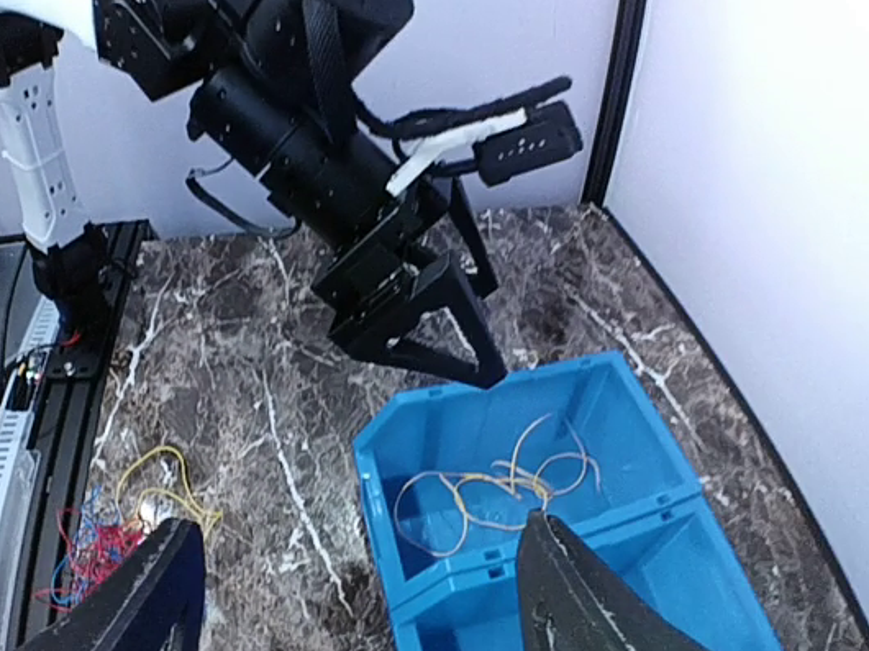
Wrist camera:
Please tell me the depth of the blue bin located at <451, 427> as seen from the camera. Use a full sentence. -> From where the picture was taken, the blue bin located at <451, 427> is about 45.1 cm away.
How far laterally do the gripper fingers have to travel to be aligned with the blue bin located at <451, 427>? Use a full sentence. -> Measured sideways from the fingers, the position of the blue bin located at <451, 427> is 7.6 cm right.
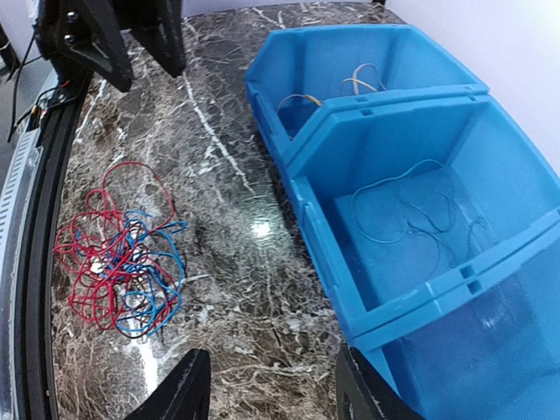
Please tell me the depth of the blue bin located at <394, 240> as seen from the camera. Use a full sentence. -> From where the picture was taken, the blue bin located at <394, 240> is about 28.5 cm away.
How far laterally do the gripper fingers have to travel to be aligned with the blue bin located at <394, 240>? Use a full sentence. -> Measured sideways from the fingers, the position of the blue bin located at <394, 240> is 12.2 cm right.
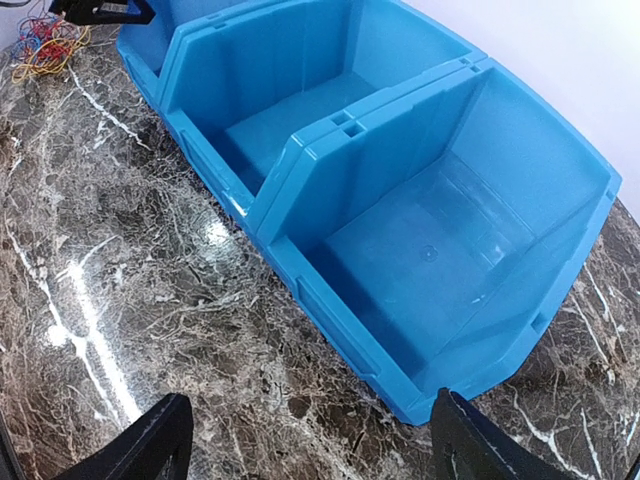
Please tell me the depth of the blue three-compartment bin located at <425, 204> as seen from the camera. Use a full sentence. -> From where the picture was taken, the blue three-compartment bin located at <425, 204> is about 29.3 cm away.
How far laterally do the gripper fingers have to travel to be aligned with the blue three-compartment bin located at <425, 204>? Use a full sentence. -> Measured sideways from the fingers, the position of the blue three-compartment bin located at <425, 204> is 10.1 cm right.
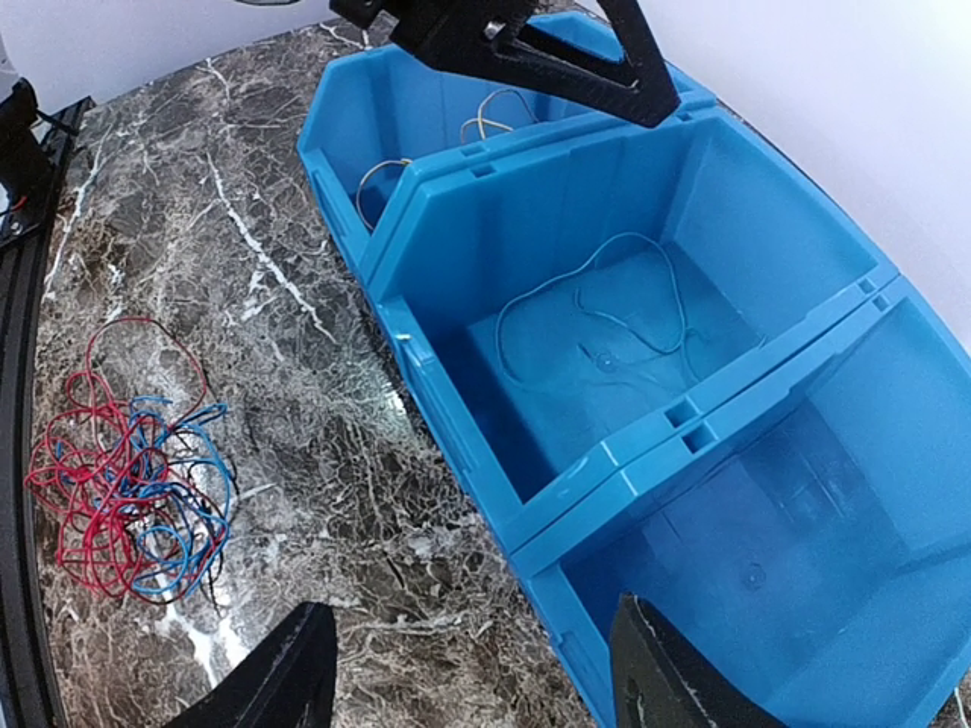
Please tell me the depth of the blue bin located at <797, 531> as seen from the camera. Use a full sentence. -> From where the picture was taken, the blue bin located at <797, 531> is about 24.7 cm away.
How far laterally do the gripper fingers have to travel to be aligned with the blue bin located at <797, 531>? Use a full sentence. -> Measured sideways from the fingers, the position of the blue bin located at <797, 531> is 18.5 cm right.
